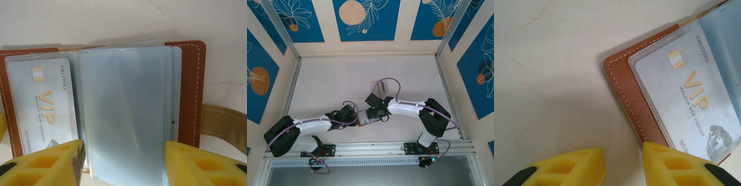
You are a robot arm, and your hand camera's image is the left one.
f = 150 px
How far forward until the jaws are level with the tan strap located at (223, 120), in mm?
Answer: 10 mm or so.
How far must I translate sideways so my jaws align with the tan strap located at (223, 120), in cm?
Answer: About 6.3 cm right, I think.
